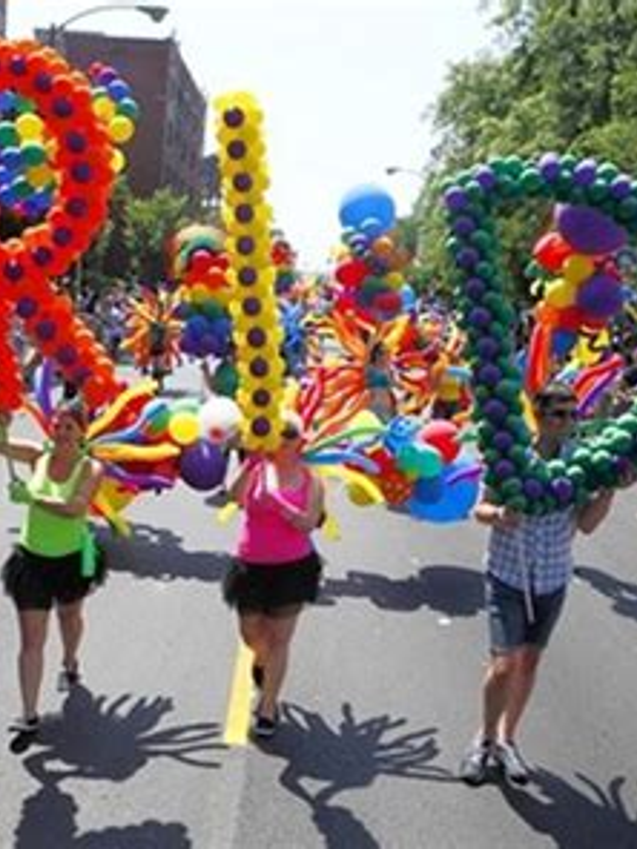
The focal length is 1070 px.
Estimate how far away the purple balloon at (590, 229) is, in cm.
537.5
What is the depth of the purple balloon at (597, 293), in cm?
577.0
